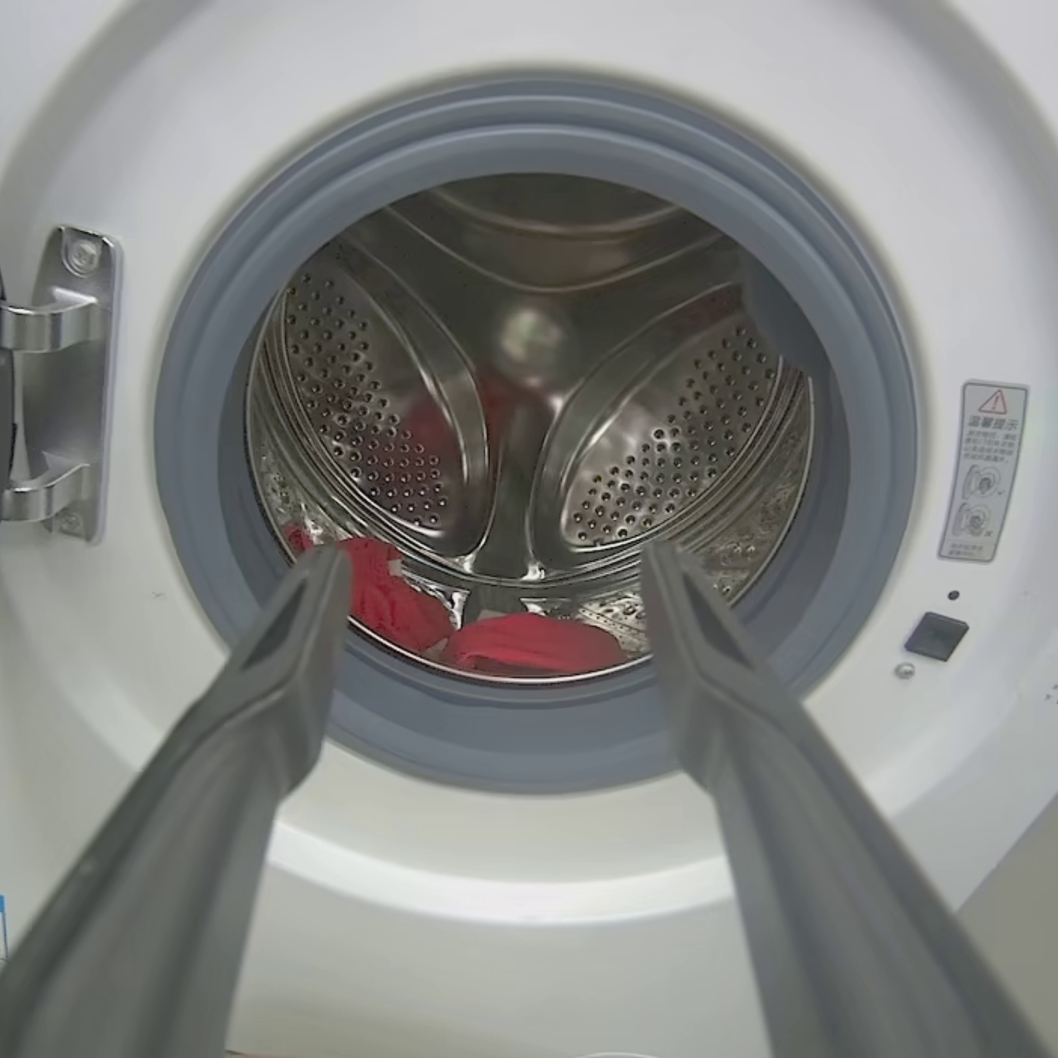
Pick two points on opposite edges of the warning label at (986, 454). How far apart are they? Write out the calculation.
Physical size ≈ 8.1 cm
Edges: (971, 561), (997, 383)
Size in the image = √((997 - 971)² + (561 - 383)²) = 180 px
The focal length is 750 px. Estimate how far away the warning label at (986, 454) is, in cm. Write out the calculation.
Depth = focal length · physical size / size in the image = 750 · 8.1 / 180 = 33.8 cm
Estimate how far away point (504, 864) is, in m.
0.431
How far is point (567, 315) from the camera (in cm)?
66.1
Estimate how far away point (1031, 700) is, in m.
0.341
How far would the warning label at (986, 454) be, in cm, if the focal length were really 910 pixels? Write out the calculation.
Depth = focal length · physical size / size in the image = 910 · 8.1 / 180 = 41.0 cm
